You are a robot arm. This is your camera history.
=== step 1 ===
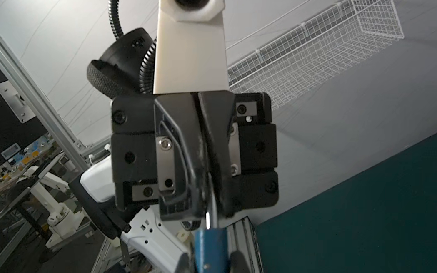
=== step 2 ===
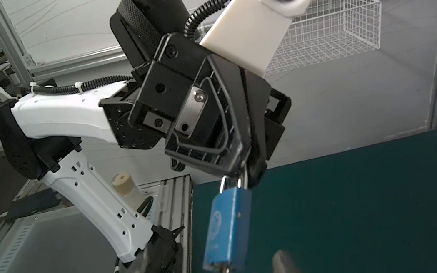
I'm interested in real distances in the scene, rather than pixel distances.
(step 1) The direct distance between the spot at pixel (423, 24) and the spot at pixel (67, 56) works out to 862 mm.
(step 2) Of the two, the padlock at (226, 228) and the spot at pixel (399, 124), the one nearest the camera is the padlock at (226, 228).
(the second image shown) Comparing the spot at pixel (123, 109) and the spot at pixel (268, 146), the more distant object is the spot at pixel (123, 109).
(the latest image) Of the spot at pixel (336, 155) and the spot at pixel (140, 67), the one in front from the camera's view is the spot at pixel (140, 67).
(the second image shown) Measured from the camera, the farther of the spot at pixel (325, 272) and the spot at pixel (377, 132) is the spot at pixel (377, 132).
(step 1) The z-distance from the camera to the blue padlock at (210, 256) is 88 mm.
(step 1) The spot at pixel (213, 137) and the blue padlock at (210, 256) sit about 47 mm from each other.
